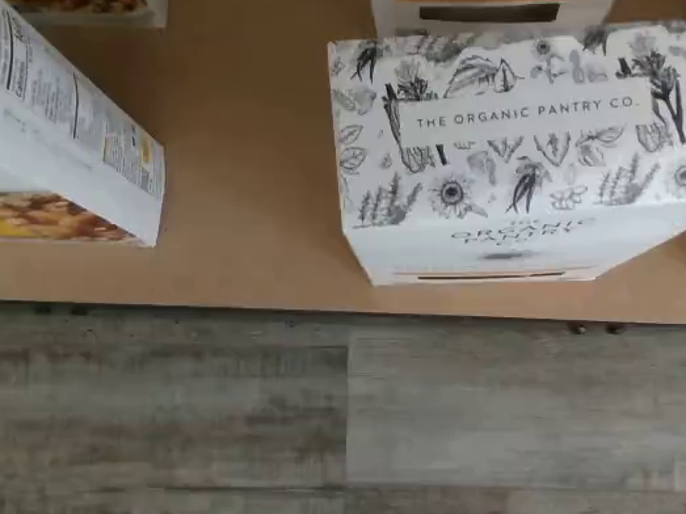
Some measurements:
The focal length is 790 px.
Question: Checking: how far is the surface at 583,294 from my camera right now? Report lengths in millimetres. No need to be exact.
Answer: approximately 419 mm

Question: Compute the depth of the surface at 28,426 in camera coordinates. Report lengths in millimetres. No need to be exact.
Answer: approximately 510 mm

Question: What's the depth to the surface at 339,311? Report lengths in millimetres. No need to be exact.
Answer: approximately 437 mm

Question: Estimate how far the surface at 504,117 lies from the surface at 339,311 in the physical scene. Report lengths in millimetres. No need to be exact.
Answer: approximately 212 mm

